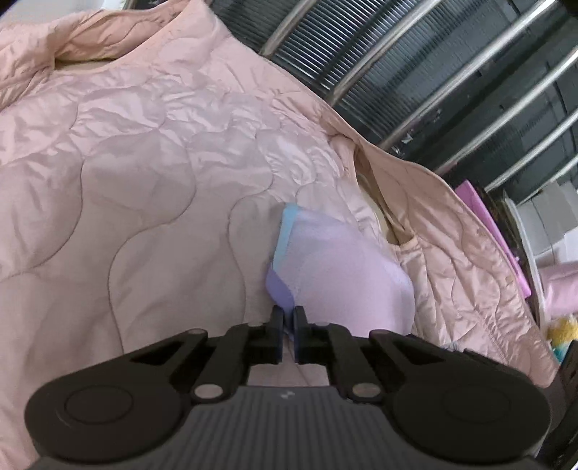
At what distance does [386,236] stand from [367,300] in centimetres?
18.5

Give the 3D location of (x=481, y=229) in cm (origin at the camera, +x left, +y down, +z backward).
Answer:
(-25.4, -2.2, -28.9)

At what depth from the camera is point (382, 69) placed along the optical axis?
0.439 meters

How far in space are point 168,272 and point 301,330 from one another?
8.6 centimetres

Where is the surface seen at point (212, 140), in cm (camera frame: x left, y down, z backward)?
(7.1, -9.8, -23.1)

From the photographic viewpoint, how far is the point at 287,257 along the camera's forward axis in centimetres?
18.2

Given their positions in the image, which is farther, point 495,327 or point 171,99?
point 495,327

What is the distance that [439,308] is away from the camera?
34.0cm

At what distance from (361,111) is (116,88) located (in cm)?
46.5

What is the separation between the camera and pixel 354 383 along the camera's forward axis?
6.2 centimetres

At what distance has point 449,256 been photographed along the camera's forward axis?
35.4 centimetres

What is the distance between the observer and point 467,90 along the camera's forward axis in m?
0.413

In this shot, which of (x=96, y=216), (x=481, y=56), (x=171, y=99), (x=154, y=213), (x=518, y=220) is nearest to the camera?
(x=96, y=216)

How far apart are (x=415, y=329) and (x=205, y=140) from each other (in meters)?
0.291

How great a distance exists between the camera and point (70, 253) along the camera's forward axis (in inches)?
4.34

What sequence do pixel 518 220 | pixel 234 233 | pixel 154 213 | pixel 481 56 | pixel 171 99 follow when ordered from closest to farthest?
pixel 154 213 < pixel 234 233 < pixel 171 99 < pixel 481 56 < pixel 518 220

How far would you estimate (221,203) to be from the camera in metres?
0.198

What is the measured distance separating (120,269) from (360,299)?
0.520ft

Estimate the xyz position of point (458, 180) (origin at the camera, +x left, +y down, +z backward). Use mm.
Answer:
(-373, -143, -496)

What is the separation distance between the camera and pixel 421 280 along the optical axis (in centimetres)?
30.4

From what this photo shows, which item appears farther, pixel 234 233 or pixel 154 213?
pixel 234 233

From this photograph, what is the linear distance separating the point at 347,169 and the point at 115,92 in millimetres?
318
